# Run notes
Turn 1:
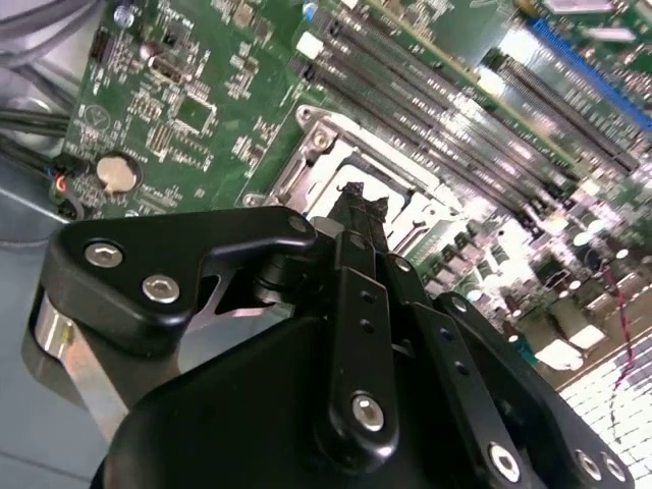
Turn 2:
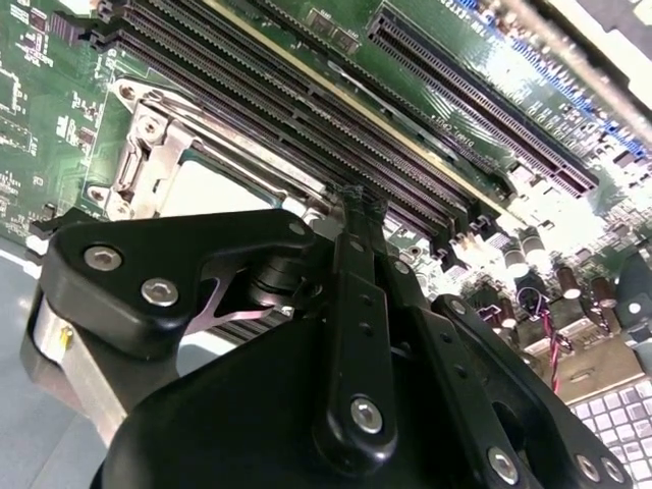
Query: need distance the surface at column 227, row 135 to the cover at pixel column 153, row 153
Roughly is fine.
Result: 30 mm
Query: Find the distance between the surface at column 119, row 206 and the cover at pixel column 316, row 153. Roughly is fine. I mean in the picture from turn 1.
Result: 115 mm
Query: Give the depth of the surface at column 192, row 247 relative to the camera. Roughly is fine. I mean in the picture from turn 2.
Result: 86 mm
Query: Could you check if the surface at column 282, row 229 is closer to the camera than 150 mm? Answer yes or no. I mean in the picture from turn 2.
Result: yes
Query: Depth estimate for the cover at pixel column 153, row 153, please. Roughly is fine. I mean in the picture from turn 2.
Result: 149 mm
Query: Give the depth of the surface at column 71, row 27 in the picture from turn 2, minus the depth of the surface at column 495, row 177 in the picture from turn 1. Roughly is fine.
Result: -92 mm
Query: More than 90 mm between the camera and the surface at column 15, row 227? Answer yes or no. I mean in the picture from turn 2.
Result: yes
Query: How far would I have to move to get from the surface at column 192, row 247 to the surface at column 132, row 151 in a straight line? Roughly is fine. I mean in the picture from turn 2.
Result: 85 mm
